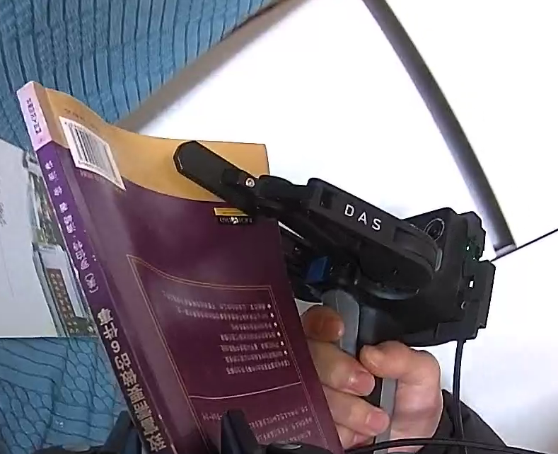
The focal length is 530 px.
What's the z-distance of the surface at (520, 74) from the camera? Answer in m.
0.472 m
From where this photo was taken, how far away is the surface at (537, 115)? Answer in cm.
46.9 cm
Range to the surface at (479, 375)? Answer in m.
0.493 m
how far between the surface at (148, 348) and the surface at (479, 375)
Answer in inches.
17.3 in
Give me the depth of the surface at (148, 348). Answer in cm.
13.6 cm
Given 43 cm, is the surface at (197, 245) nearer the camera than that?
yep
